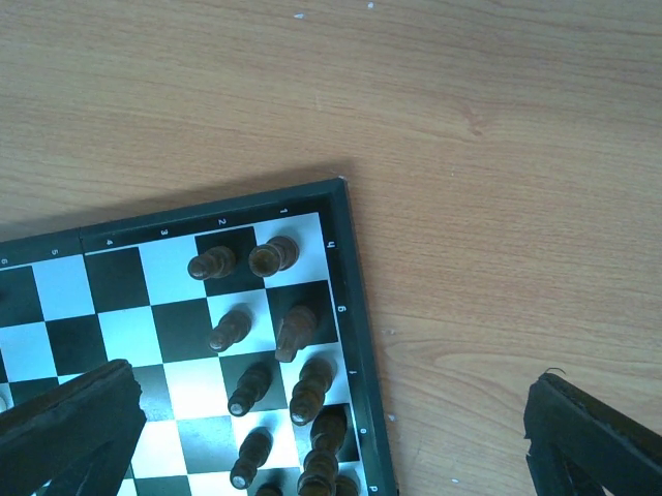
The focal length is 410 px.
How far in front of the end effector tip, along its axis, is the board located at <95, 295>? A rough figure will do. 11cm
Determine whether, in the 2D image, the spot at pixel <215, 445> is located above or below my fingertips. below
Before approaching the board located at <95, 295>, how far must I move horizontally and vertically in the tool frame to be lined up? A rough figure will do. 13cm left, 4cm down
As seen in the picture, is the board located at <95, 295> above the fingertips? yes
